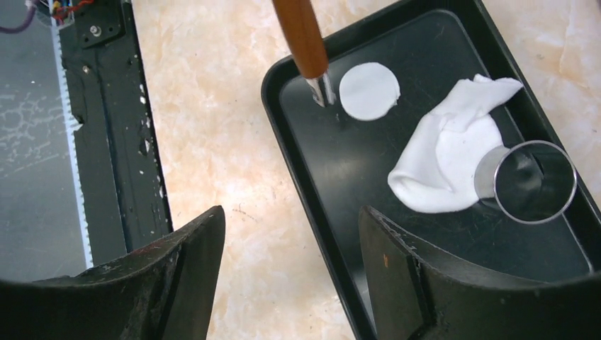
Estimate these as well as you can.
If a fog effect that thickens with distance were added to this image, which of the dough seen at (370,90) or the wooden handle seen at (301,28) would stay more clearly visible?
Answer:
the wooden handle
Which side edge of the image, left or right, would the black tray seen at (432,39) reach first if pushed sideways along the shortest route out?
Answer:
right
